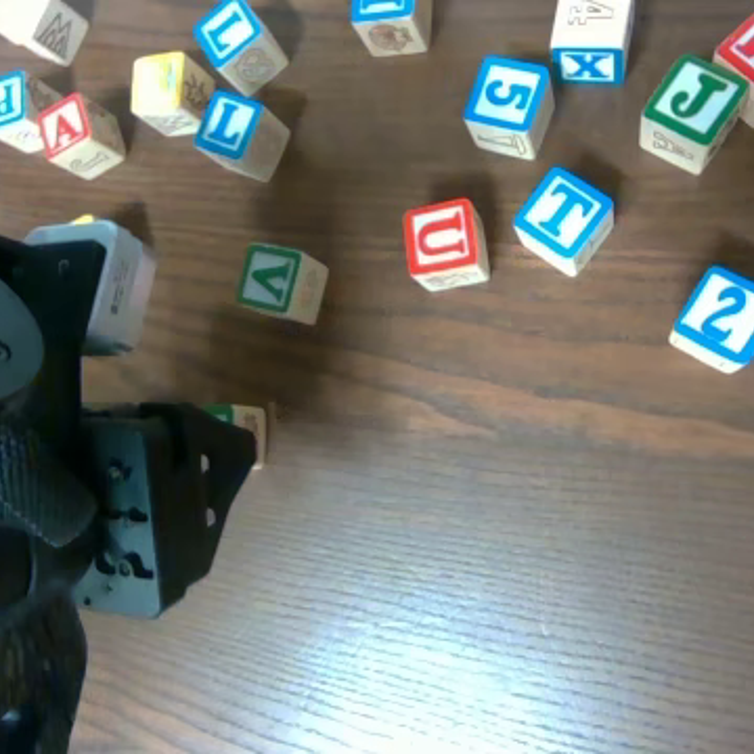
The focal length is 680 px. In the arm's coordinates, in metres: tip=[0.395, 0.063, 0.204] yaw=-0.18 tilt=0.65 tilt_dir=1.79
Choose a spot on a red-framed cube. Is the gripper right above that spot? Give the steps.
Red-framed cube: pixel (445, 233)
Spot straight below the gripper: (545, 528)
Offset right in the picture ≈ -0.035 m
Offset up in the picture ≈ 0.125 m
Picture right, in the arm's axes = (cos(yaw), sin(yaw)) = (cos(-0.18), sin(-0.18)) = (0.984, -0.179)
Picture up, in the arm's axes = (-sin(yaw), cos(yaw)) = (0.179, 0.984)
Move = offset right × picture right + offset up × picture up = -0.035 × (0.984, -0.179) + 0.125 × (0.179, 0.984) = (-0.012, 0.129) m
New position = tip + move = (0.395, 0.063) + (-0.012, 0.129) = (0.383, 0.192) m
Length of the move = √((-0.012)² + 0.129²) = 0.130 m
Lined up (within 0.02 m)? 0.130 ≥ 0.02, so no
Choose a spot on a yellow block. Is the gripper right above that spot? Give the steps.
Yellow block: pixel (156, 72)
Spot straight below the gripper: (545, 528)
Offset right in the picture ≈ -0.185 m
Offset up in the picture ≈ 0.227 m
Picture right, in the arm's axes = (cos(yaw), sin(yaw)) = (cos(-0.18), sin(-0.18)) = (0.984, -0.179)
Picture up, in the arm's axes = (-sin(yaw), cos(yaw)) = (0.179, 0.984)
Move = offset right × picture right + offset up × picture up = -0.185 × (0.984, -0.179) + 0.227 × (0.179, 0.984) = (-0.141, 0.256) m
New position = tip + move = (0.395, 0.063) + (-0.141, 0.256) = (0.254, 0.319) m
Length of the move = √((-0.141)² + 0.256²) = 0.292 m
Lined up (within 0.02 m)? 0.292 ≥ 0.02, so no
